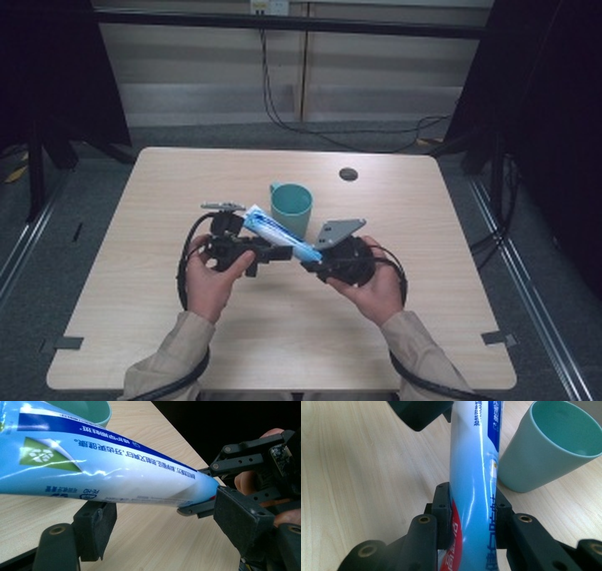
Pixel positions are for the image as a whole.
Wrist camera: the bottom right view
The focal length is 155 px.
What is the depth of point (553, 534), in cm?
21.2
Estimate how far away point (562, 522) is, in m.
0.22
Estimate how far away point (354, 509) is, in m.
0.18
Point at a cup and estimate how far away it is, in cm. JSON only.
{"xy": [549, 447], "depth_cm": 14.7}
